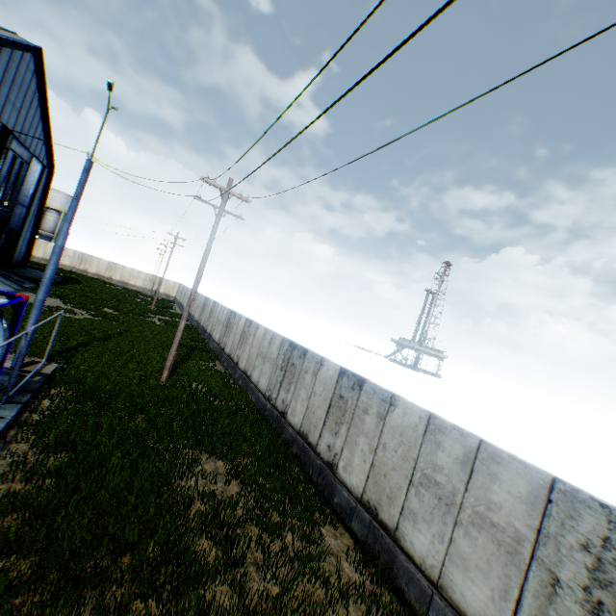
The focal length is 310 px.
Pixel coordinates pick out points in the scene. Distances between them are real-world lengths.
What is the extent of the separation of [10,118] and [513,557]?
34.8m

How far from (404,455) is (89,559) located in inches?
252

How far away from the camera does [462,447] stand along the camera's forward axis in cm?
625

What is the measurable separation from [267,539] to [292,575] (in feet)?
3.13

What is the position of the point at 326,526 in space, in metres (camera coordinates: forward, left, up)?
(8.04, -0.49, -5.69)

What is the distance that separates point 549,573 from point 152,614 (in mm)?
5812

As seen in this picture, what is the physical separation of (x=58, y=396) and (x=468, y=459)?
1170 cm

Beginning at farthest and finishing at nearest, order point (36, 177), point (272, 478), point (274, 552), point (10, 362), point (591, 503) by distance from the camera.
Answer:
point (36, 177) → point (10, 362) → point (272, 478) → point (274, 552) → point (591, 503)

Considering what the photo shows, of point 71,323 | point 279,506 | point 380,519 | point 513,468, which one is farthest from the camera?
point 71,323

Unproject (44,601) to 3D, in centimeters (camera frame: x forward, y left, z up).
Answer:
(396, 339, -377)

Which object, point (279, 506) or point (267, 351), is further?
point (267, 351)

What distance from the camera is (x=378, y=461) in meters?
7.89

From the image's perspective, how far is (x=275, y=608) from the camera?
17.5 feet

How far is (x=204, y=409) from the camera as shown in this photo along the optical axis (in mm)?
12477

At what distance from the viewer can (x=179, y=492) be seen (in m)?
6.71

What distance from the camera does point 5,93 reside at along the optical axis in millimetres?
20562

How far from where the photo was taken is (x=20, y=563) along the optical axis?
4438 mm

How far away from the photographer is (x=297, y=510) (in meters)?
8.05

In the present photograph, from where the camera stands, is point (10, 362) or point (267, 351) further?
point (267, 351)

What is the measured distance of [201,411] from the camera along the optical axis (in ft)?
39.9

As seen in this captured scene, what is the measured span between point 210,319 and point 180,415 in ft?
60.4

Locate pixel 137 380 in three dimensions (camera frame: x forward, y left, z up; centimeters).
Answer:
(1282, 711, -302)
